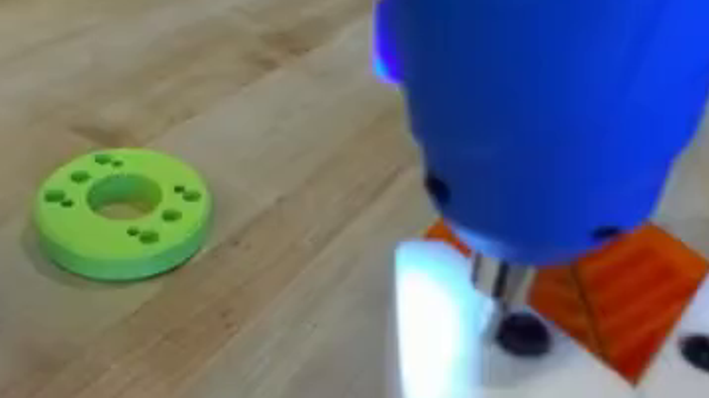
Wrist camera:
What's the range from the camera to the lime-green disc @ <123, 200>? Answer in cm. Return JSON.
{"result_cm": 39.8}
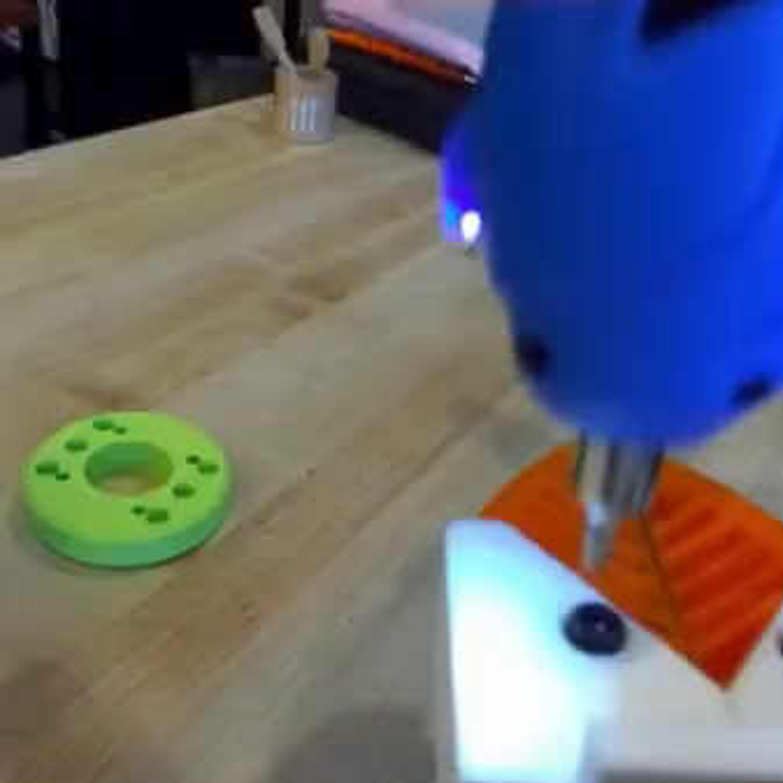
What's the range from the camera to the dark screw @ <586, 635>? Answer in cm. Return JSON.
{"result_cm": 11.0}
